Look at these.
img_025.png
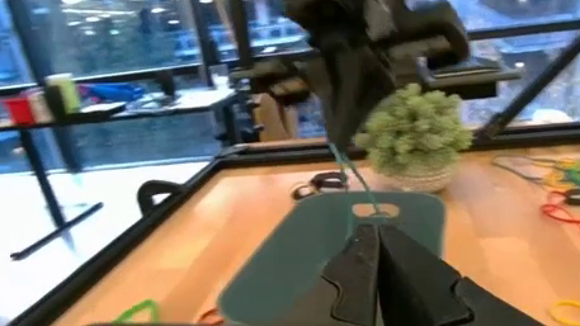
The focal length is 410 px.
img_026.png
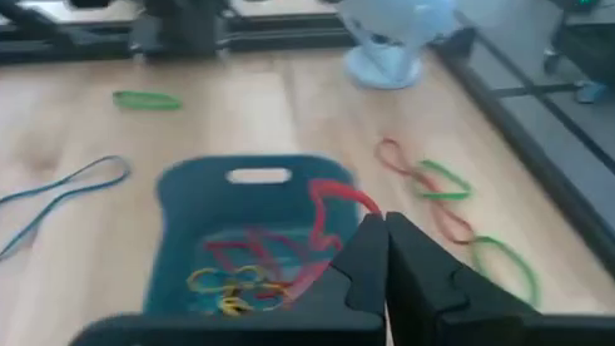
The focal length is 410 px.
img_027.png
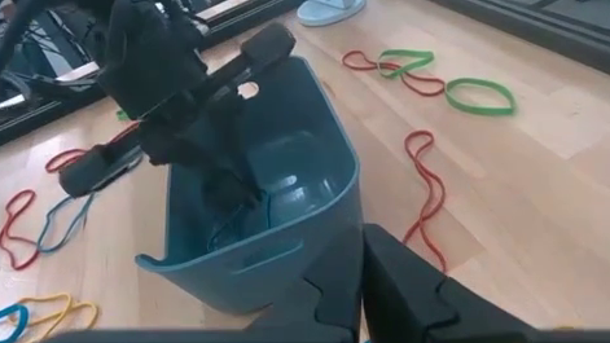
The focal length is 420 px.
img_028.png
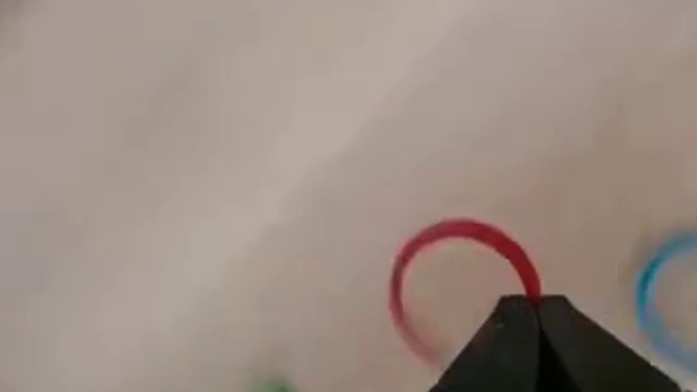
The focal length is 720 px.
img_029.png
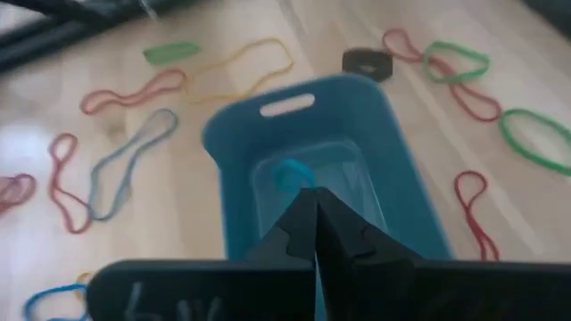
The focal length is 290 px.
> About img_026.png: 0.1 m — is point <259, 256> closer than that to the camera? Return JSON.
{"answer": false}
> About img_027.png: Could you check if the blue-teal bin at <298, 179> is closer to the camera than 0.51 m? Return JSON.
{"answer": true}
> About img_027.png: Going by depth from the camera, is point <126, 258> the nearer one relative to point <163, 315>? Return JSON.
{"answer": false}
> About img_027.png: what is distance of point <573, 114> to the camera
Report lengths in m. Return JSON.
{"answer_m": 0.324}
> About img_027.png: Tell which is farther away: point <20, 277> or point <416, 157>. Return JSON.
{"answer": "point <20, 277>"}
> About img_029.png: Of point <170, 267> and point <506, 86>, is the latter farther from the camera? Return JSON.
{"answer": true}
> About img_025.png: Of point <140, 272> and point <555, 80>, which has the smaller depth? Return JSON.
{"answer": "point <140, 272>"}
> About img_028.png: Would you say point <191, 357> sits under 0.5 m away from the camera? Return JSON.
{"answer": true}
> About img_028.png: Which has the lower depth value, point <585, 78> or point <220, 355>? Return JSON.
{"answer": "point <585, 78>"}
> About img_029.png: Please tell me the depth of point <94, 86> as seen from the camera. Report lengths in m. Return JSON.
{"answer_m": 0.399}
